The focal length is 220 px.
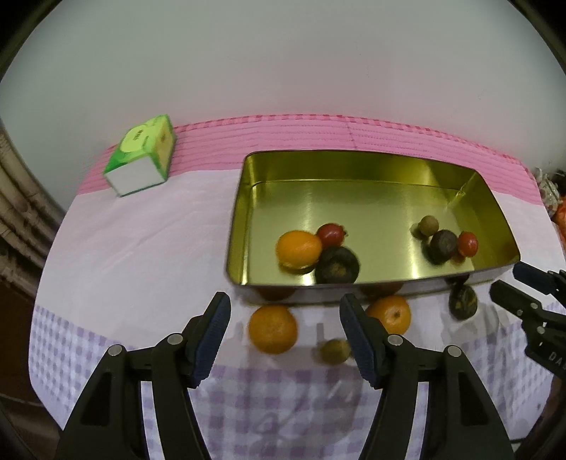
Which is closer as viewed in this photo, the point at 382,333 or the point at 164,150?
the point at 382,333

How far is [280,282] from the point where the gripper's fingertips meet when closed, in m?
0.076

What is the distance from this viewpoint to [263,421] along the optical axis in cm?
14.1

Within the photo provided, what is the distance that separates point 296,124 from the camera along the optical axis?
34.7cm

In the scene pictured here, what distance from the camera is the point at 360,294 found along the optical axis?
16.9cm

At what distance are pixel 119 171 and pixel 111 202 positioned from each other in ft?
0.232

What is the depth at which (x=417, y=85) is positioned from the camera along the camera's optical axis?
28.1cm

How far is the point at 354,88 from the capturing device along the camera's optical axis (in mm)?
316

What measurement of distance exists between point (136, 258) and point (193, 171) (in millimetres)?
151

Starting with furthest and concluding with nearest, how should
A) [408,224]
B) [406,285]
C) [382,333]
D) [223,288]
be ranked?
[408,224] → [223,288] → [406,285] → [382,333]

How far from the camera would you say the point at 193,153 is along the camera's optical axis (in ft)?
1.069

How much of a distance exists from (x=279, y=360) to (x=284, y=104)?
40.4 centimetres

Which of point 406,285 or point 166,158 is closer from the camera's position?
point 406,285

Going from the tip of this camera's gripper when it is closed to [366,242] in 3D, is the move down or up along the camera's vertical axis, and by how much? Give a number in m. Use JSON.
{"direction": "up", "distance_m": 0.032}

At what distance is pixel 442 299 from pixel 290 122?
357 mm

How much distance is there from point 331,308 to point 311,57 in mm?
383

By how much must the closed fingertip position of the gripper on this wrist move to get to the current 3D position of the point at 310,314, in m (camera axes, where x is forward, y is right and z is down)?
(0.061, 0.024, 0.033)

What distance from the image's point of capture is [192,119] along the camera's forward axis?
37.1 centimetres

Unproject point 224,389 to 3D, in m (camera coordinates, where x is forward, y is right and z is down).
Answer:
(0.156, -0.053, 0.133)

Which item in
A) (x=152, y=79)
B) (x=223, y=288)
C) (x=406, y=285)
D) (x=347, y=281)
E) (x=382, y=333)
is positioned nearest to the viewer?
(x=382, y=333)

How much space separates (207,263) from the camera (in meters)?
0.222

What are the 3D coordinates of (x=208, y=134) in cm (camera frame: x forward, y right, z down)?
(35.1, -13.9, -19.5)

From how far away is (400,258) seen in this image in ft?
0.697

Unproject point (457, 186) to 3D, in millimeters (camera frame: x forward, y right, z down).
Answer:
(254, 271, -84)

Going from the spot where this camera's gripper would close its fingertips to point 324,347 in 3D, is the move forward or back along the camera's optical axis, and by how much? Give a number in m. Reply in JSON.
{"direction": "forward", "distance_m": 0.031}

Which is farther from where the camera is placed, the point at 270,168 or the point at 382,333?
the point at 270,168

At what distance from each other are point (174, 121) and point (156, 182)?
0.607 feet
